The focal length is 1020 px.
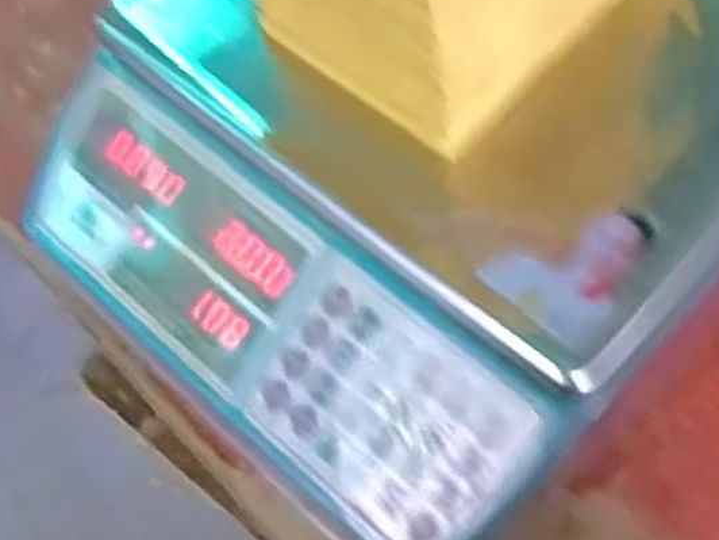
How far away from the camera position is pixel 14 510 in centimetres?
171.0

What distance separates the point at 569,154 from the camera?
0.47m

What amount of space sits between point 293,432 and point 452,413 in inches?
3.15

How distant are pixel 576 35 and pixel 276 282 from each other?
0.572 ft

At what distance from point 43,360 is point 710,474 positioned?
1363 mm

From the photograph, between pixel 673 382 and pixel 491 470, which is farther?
pixel 673 382

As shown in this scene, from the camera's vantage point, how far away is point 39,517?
1.73m

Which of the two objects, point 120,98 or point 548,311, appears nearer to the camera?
point 548,311

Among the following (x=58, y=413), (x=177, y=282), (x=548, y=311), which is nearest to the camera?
(x=548, y=311)

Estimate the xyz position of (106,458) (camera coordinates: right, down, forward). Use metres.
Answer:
(-0.424, 0.316, 1.731)

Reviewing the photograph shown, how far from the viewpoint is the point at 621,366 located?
1.284 ft

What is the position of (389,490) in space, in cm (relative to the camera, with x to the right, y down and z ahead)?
(1.3, 9.3, 43.0)

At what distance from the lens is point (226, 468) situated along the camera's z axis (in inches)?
19.72

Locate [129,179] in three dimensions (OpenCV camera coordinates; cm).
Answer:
(-11.2, -4.4, 51.0)

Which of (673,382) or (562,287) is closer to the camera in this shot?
(562,287)

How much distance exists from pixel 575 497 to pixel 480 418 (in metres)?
0.08

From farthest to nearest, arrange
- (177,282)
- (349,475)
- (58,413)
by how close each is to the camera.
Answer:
(58,413)
(177,282)
(349,475)

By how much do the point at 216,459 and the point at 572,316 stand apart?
0.661 ft

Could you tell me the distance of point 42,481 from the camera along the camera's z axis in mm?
1712

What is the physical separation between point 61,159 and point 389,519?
247 mm

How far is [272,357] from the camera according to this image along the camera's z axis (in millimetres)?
465

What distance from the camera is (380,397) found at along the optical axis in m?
0.44

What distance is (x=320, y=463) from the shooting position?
0.45 m
